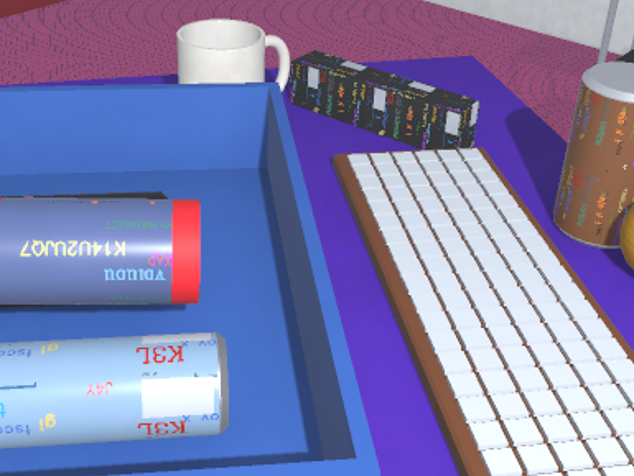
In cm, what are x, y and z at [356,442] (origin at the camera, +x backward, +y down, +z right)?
(-38.4, 8.6, 1.7)

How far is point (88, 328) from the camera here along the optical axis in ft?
1.80

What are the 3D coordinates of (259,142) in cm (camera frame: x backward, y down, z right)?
(-71.8, -7.8, -4.7)

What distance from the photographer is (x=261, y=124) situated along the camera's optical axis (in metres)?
0.71

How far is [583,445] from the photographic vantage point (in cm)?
47.4

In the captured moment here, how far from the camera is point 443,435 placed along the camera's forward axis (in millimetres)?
491

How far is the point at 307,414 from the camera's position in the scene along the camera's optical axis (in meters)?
0.50

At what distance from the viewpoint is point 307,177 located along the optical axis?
72.8cm

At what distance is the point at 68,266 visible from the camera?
46.8 cm

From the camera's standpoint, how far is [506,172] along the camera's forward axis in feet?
2.46

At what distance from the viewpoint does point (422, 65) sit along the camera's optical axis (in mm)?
942

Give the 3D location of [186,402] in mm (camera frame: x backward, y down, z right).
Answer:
(-449, 82, -65)
